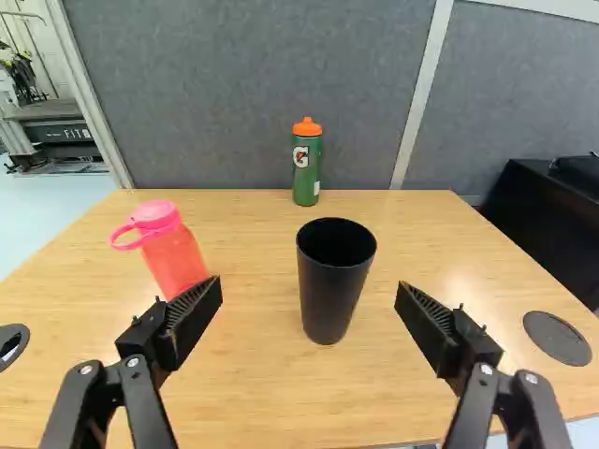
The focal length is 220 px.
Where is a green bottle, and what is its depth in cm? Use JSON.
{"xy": [306, 140], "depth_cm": 51.6}
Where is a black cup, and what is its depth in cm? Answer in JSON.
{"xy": [335, 247], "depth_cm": 30.0}
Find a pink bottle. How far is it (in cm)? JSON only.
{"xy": [169, 247], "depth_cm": 27.6}
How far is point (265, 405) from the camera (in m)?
0.261
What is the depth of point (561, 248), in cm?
55.1
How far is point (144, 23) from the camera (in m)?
0.473
